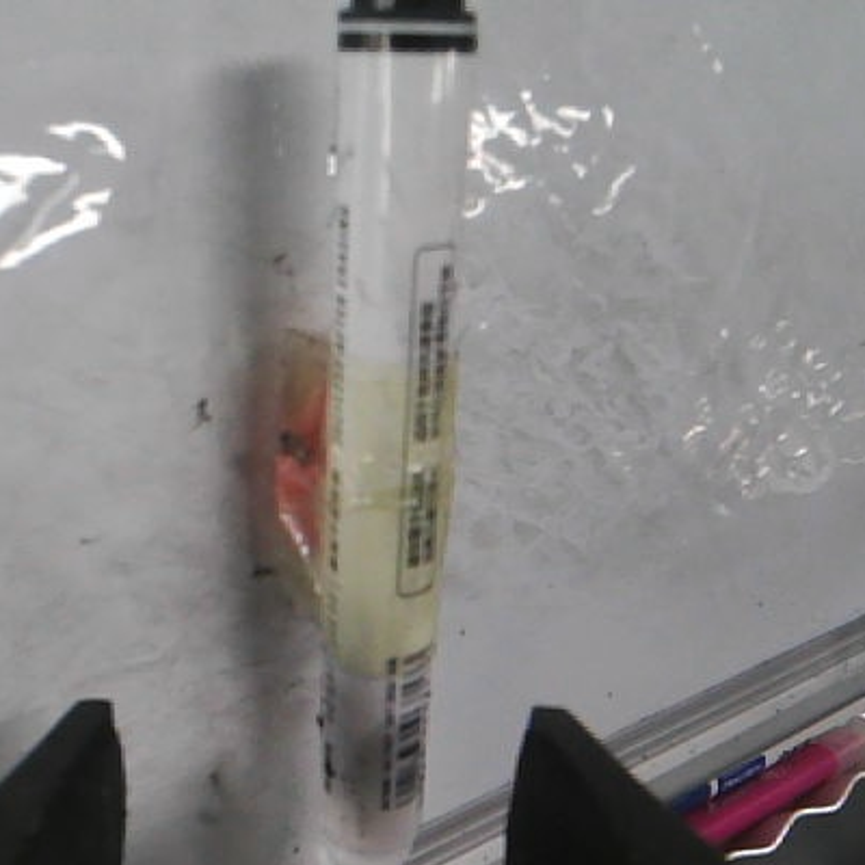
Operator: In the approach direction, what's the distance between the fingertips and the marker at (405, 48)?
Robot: 2 cm.
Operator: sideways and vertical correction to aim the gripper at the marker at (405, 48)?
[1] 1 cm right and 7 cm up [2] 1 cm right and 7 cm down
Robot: [1] 1 cm right and 7 cm up
